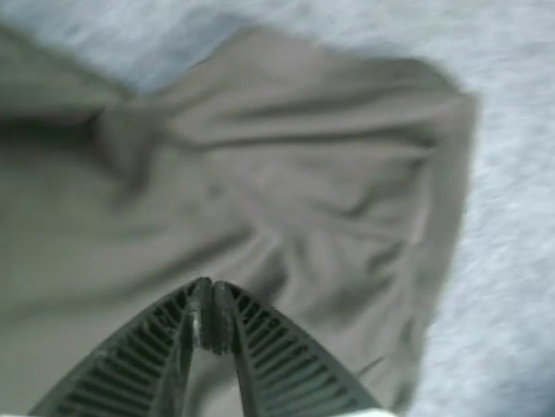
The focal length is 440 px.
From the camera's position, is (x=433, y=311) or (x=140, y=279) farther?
(x=433, y=311)

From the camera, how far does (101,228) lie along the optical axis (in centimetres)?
18.8

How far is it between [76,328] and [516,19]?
252 mm

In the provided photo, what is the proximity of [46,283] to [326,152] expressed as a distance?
0.440 feet

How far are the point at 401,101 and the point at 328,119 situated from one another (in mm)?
37

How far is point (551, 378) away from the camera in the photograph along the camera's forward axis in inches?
8.87

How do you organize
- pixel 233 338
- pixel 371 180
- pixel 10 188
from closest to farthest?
pixel 233 338
pixel 10 188
pixel 371 180

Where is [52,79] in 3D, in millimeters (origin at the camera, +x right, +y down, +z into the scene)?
(-94, -54, 183)

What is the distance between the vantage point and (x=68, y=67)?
18.6 cm

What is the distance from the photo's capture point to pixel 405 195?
0.701ft

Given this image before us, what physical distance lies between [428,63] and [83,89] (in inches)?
6.22

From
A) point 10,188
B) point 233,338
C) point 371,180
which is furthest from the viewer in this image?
point 371,180

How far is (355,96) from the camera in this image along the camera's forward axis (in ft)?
0.689

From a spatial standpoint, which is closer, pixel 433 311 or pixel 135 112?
pixel 135 112

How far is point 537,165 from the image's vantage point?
0.744 feet

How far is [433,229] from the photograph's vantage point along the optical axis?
21.6 centimetres

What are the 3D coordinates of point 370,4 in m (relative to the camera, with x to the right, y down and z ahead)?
(0.043, -0.096, 0.213)

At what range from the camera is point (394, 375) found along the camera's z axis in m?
0.211

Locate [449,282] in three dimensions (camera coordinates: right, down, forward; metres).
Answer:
(0.081, 0.035, 0.217)

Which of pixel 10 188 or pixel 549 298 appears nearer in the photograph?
pixel 10 188

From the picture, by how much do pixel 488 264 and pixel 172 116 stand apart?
0.164m

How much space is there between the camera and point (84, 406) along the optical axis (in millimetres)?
78

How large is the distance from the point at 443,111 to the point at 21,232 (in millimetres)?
198
